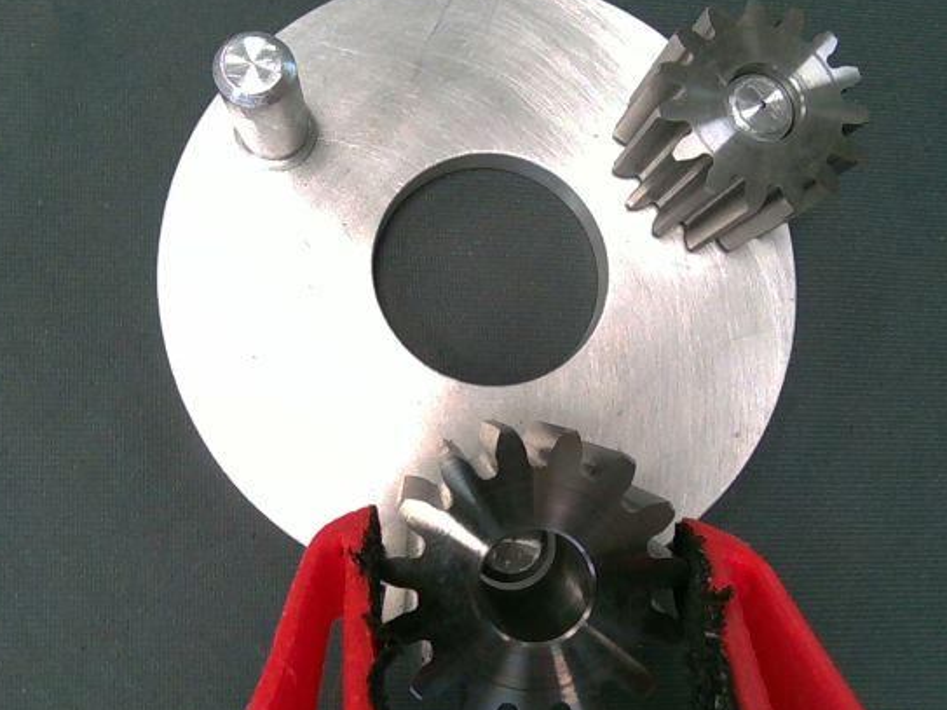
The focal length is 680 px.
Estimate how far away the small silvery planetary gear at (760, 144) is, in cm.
12.3
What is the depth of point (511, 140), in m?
0.146
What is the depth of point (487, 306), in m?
0.147
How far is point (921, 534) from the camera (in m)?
0.153
